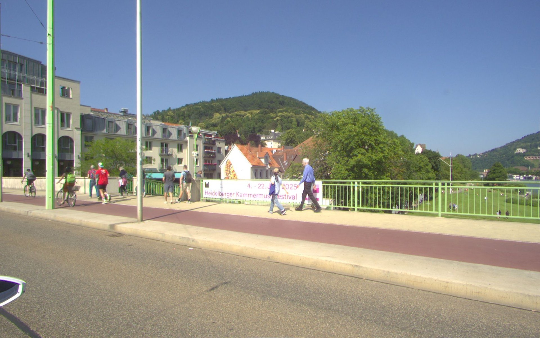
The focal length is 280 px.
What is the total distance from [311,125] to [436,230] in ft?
97.0

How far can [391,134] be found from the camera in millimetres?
32311

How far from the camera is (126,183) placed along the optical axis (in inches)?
637

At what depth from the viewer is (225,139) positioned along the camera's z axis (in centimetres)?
6399

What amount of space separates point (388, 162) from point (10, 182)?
1548 inches

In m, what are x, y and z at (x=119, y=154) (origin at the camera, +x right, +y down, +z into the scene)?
(-20.87, -2.62, 38.13)

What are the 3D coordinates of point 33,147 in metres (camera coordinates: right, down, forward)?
(-31.33, -3.45, 36.60)

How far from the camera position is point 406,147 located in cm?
5728

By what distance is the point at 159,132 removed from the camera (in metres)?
51.6

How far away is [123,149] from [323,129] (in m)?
26.5

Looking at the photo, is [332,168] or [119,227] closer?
[119,227]

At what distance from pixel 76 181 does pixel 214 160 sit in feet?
163

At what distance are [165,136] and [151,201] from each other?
41.6 m

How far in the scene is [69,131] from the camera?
39.8 metres

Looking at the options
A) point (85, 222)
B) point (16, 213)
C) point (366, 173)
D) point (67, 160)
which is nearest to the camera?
point (85, 222)

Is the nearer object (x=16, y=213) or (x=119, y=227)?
(x=119, y=227)

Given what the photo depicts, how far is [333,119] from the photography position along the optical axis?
33114 mm

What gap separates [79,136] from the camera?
40.8 meters

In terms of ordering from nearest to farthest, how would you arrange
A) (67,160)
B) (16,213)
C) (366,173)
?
1. (16,213)
2. (366,173)
3. (67,160)

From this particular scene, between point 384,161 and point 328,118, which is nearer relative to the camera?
point 384,161

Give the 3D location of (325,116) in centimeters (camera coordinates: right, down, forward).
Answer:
(692, -695, 3484)

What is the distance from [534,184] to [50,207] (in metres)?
16.2

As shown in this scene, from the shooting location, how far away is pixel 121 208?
36.2 feet
